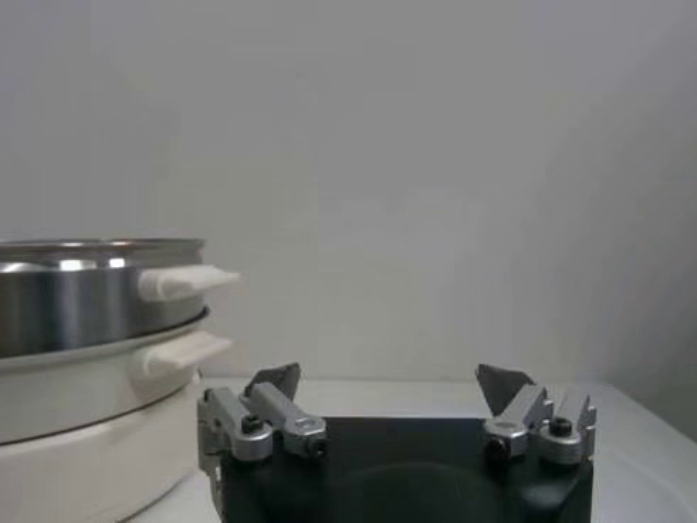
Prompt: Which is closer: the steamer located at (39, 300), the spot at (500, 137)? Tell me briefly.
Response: the steamer located at (39, 300)

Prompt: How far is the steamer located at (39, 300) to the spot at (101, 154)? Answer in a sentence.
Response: It's about 487 millimeters.

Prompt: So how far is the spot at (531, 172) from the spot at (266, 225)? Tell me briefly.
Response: Estimated: 394 millimeters.

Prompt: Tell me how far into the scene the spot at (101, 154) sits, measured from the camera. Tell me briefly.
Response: Roughly 726 millimeters from the viewpoint.

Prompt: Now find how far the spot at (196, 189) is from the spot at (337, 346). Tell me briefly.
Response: roughly 318 millimeters

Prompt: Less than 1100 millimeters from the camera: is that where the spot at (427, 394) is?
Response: yes

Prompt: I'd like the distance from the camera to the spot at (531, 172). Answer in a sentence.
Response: The camera is 650 millimeters from the spot at (531, 172).

